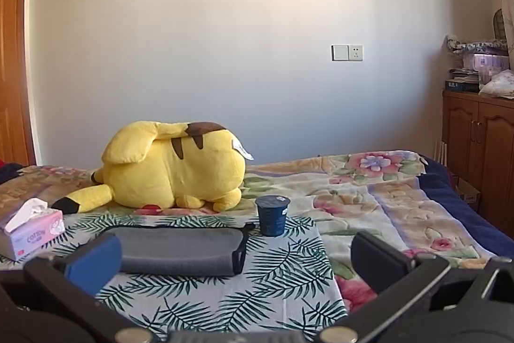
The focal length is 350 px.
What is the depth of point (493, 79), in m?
1.284
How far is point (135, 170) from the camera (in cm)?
85.7
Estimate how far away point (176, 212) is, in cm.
84.7
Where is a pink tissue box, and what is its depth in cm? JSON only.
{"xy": [18, 244], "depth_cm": 55.1}
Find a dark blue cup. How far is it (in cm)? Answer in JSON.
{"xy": [271, 206], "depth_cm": 66.0}
